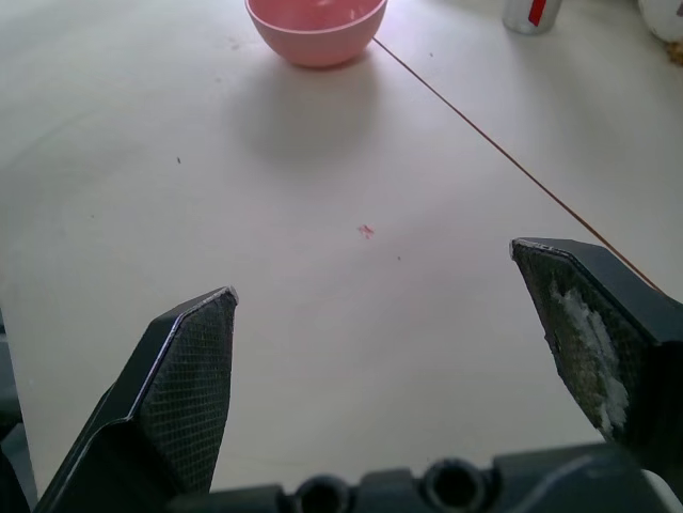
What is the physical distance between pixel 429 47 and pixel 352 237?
21.7 cm

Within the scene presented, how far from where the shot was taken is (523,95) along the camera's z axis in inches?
13.92

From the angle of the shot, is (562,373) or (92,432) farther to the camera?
(562,373)

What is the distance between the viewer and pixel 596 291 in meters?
0.068

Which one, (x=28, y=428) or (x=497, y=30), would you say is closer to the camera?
(x=28, y=428)

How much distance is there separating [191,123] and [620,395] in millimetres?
369

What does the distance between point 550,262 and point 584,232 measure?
239 mm

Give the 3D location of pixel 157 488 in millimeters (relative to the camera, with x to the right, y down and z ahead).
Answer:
(-28, 36, 65)

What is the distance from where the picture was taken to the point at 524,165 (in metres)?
0.317

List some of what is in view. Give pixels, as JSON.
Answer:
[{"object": "pink bowl", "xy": [316, 27]}]

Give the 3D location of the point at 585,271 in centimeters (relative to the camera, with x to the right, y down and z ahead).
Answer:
(4.3, 0.3, 7.2)

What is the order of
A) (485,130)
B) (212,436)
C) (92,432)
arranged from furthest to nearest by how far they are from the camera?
(485,130) > (212,436) > (92,432)

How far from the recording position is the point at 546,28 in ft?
1.259

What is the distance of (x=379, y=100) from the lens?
1.158ft

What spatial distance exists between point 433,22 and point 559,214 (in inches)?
9.08

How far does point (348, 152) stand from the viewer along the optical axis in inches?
12.89

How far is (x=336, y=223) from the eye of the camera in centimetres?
29.2

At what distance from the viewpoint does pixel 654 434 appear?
6.1cm
